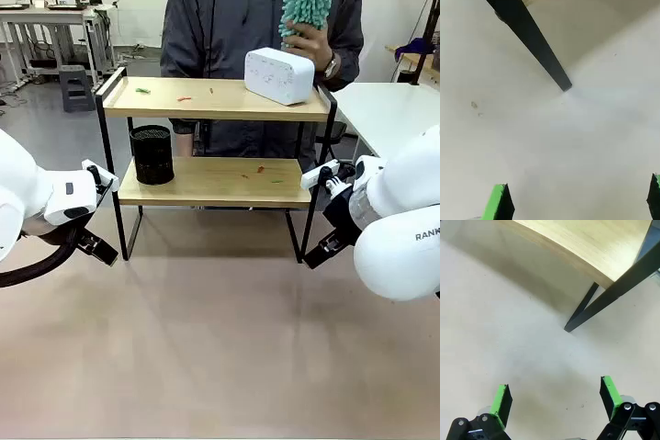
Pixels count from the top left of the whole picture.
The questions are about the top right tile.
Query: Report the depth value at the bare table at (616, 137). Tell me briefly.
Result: The bare table at (616, 137) appears at a camera distance of 9.1 in.
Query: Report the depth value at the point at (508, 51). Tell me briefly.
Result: The point at (508, 51) appears at a camera distance of 10.4 in.
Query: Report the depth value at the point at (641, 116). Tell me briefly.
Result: The point at (641, 116) appears at a camera distance of 9.0 in.
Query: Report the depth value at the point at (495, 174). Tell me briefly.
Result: The point at (495, 174) appears at a camera distance of 9.8 in.
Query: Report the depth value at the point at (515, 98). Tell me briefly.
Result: The point at (515, 98) appears at a camera distance of 10.1 in.
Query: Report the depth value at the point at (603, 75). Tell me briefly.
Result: The point at (603, 75) appears at a camera distance of 9.5 in.
